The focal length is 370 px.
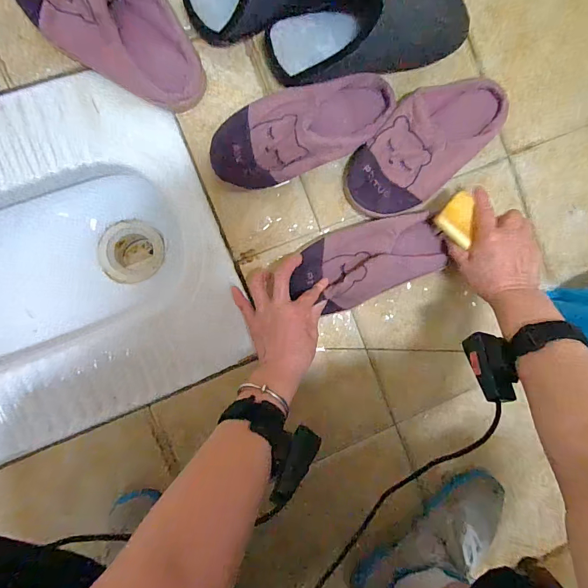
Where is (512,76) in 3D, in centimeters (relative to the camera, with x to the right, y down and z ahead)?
(31.7, -31.5, 50.1)

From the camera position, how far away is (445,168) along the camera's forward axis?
1.588 feet

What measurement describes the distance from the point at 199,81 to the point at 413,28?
282 mm

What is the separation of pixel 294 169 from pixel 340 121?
0.298 feet

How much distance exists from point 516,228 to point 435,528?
0.403 meters

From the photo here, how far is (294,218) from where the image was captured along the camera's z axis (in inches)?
19.69

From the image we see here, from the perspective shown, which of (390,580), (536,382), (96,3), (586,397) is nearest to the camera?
(586,397)

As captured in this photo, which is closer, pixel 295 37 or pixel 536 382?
pixel 536 382

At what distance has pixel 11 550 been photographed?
30.5 centimetres

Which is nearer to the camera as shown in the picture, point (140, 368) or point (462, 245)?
point (462, 245)

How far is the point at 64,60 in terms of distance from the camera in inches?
17.75

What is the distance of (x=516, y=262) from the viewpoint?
412 mm

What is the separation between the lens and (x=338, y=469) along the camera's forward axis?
51.1 centimetres

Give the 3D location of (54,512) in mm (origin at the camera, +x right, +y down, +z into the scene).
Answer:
(-314, 285, 522)

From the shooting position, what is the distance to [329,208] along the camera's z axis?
503mm

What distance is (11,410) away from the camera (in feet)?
1.642

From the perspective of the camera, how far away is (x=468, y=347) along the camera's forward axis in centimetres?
40.2

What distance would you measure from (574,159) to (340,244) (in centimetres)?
38.2

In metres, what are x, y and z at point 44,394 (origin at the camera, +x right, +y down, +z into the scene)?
(-0.322, 0.128, 0.503)

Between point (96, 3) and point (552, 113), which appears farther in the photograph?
point (552, 113)

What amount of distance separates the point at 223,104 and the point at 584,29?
52.7cm

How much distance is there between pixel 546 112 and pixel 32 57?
2.266 ft

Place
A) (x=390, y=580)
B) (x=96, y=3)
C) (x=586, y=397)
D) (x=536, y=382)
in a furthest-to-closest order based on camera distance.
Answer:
(x=390, y=580)
(x=96, y=3)
(x=536, y=382)
(x=586, y=397)
